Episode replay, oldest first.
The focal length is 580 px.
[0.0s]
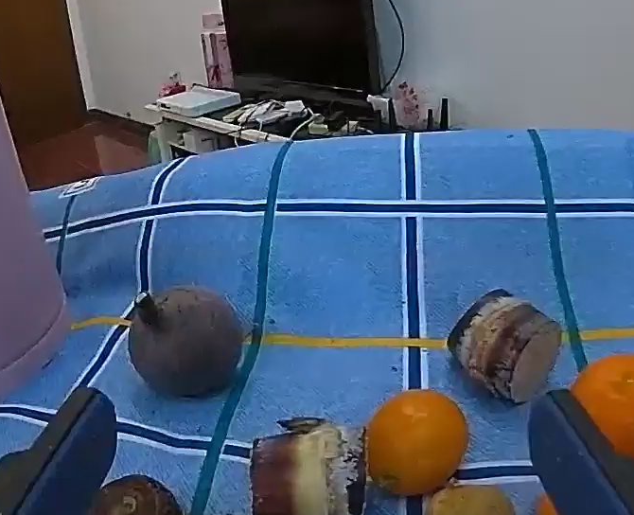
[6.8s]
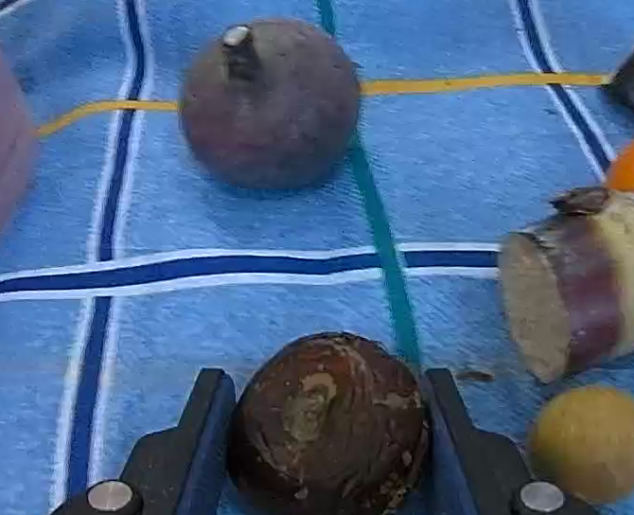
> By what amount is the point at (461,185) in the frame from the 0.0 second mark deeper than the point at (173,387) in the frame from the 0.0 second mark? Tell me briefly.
By about 7.4cm.
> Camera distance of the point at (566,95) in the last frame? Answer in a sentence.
It's 18.9cm away.
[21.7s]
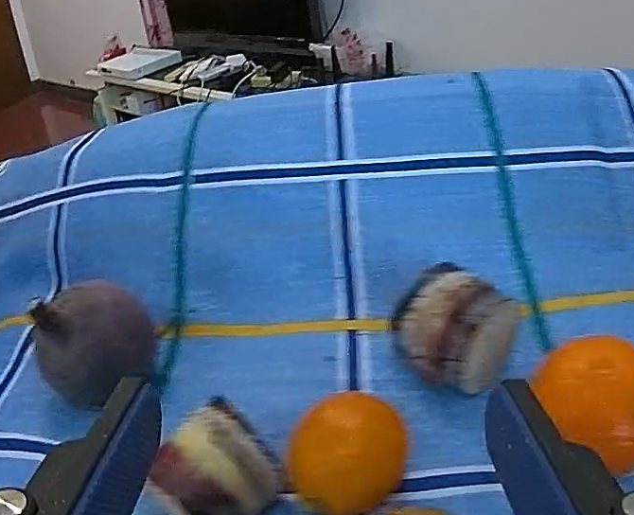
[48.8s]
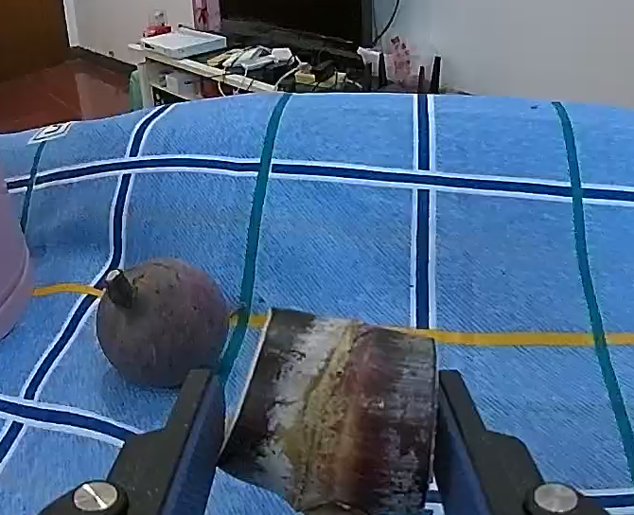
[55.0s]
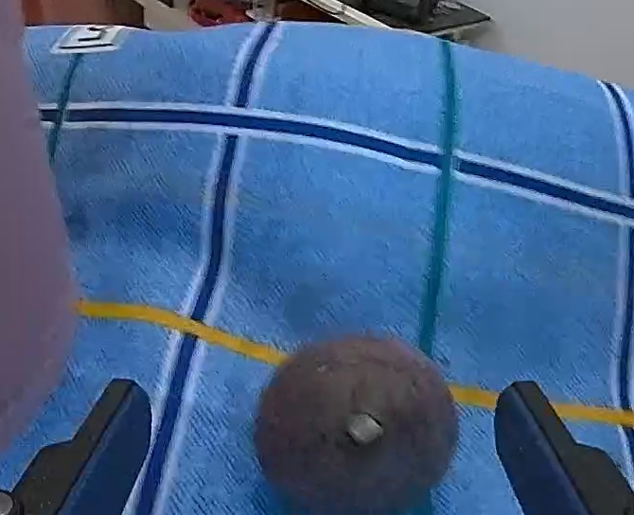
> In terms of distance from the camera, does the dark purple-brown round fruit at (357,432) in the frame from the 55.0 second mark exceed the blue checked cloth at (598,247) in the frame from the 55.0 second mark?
no
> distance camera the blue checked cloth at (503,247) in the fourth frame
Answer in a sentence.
That's 25.8cm.
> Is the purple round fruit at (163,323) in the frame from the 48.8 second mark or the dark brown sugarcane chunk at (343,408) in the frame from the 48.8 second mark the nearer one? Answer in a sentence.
The dark brown sugarcane chunk is in front.
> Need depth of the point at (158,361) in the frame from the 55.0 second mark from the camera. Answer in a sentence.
I'd say 17.3cm.
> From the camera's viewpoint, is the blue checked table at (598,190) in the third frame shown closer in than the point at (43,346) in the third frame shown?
no
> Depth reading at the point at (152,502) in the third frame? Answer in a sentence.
That's 17.6cm.
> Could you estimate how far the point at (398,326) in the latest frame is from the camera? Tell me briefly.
Around 19.0cm.
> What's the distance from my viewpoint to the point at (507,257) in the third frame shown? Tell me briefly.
24.9cm, roughly.
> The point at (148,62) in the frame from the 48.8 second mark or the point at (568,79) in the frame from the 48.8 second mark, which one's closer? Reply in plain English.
the point at (568,79) in the frame from the 48.8 second mark
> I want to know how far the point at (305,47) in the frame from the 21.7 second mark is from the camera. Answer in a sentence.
It's roughly 161.3cm from the lens.
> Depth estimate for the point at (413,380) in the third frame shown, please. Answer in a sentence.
Its depth is about 21.4cm.
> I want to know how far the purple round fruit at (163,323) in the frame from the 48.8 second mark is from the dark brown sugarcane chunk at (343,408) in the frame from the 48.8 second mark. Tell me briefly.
11.9cm or so.
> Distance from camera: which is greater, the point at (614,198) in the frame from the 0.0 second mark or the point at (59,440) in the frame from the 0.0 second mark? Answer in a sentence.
The point at (614,198) in the frame from the 0.0 second mark is further.
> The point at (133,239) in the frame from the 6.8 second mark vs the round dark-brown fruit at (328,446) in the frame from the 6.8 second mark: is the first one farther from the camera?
yes
